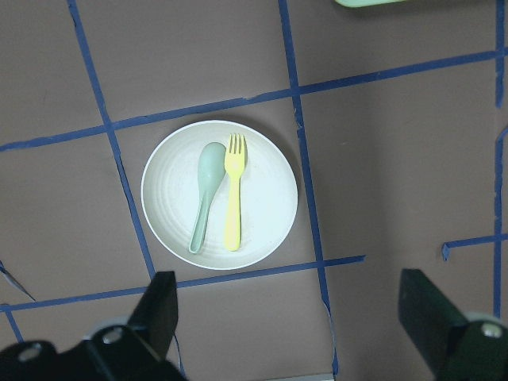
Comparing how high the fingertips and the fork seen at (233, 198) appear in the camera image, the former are lower.
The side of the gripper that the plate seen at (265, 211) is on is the left.
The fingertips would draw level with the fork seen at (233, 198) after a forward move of 32 cm.
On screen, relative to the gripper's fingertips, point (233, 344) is lower.
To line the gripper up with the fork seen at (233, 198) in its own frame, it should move 5 cm to the left and 4 cm down.
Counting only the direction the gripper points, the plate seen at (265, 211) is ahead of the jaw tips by 33 cm.
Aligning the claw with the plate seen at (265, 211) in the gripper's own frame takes 1 cm to the left and 6 cm down.
